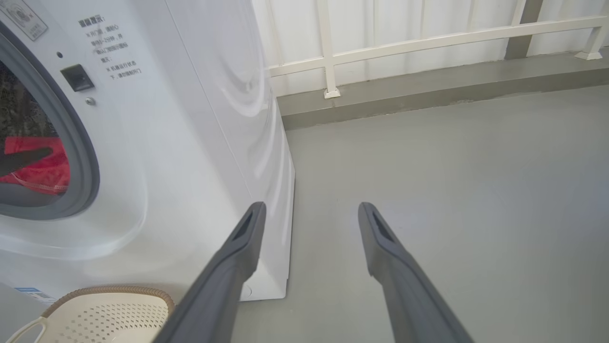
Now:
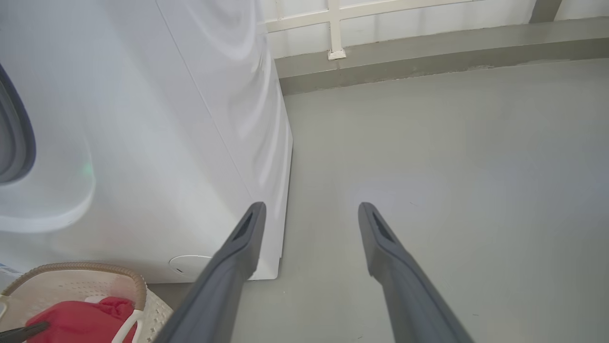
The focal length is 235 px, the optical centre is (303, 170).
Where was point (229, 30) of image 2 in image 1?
[246, 95]
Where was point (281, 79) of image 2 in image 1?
[283, 116]
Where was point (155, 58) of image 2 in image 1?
[205, 133]
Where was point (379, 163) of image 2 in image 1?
[373, 191]
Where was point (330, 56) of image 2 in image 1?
[326, 95]
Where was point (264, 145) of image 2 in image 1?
[272, 181]
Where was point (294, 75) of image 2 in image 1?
[295, 113]
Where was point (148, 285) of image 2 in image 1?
[169, 306]
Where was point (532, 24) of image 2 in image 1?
[507, 60]
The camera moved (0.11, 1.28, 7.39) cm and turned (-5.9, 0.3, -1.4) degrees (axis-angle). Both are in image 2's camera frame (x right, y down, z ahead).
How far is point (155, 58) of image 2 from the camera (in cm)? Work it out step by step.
Match in image 1: (205, 133)
Lens distortion: small
Corrected for the turn = (205, 133) rotated by (5.9, -0.3, 1.4) degrees = (203, 105)
Parallax in x = 203 - 155 = 48 px
Pixels from centre = 203 - 303 = -100 px
Depth = (focal length * move right - pixels from centre * move ahead) / parallax = (235 * 0.11 - (-100) * 7.39) / 48 = (25.85 - (-739)) / 48 = 764.85 / 48 = 15.9 cm
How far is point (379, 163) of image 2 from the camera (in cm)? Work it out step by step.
Match in image 1: (373, 191)
Lens distortion: small
Corrected for the turn = (373, 191) rotated by (5.9, -0.3, 1.4) degrees = (371, 168)
Parallax in x = 371 - 379 = -8 px, too small to triangulate
Depth by eye: about 56.1 cm
